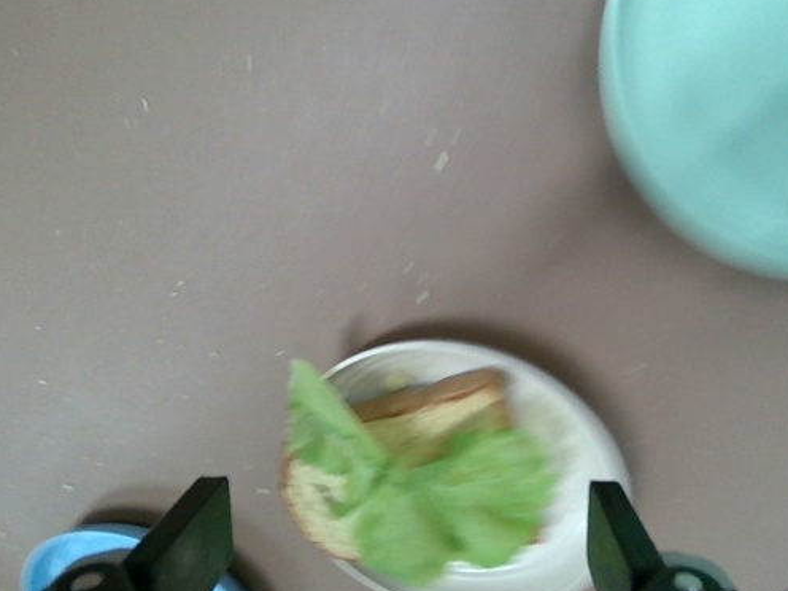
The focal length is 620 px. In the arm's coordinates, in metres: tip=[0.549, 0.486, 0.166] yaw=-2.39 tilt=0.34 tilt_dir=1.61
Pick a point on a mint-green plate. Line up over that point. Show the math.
Mint-green plate: at (782, 23)
Spot straight below the gripper: (508, 265)
Gap right in the image ~ 0.113 m
Gap up in the image ~ 0.118 m
Image right, in the arm's axes = (cos(yaw), sin(yaw)) = (cos(-2.39), sin(-2.39)) = (-0.731, -0.683)
Image up, in the arm's axes = (-sin(yaw), cos(yaw)) = (0.683, -0.731)
Move = gap right * image right + gap up * image up = 0.113 * (-0.731, -0.683) + 0.118 * (0.683, -0.731) = (-0.002, -0.163) m
Goal = tip + move = (0.549, 0.486) + (-0.002, -0.163) = (0.547, 0.323) m
Distance to move = sqrt((-0.002)**2 + (-0.163)**2) = 0.163 m
Already lined up (within 0.02 m)? 0.163 >= 0.02, so no
